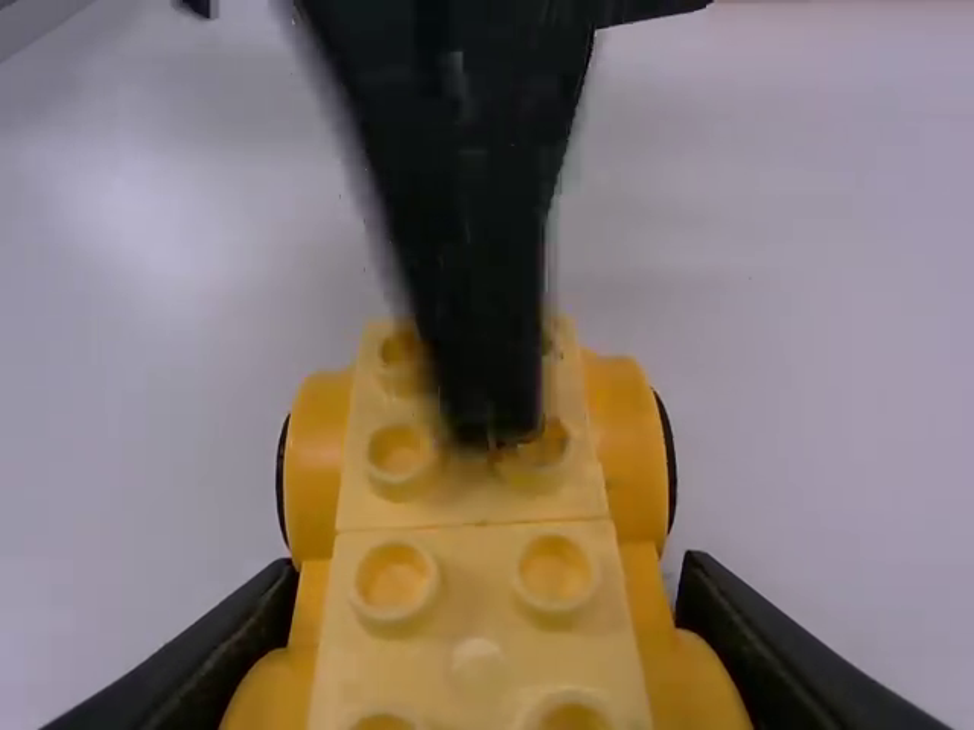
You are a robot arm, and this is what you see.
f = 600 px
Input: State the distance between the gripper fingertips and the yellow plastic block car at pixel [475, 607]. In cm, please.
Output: 3.4
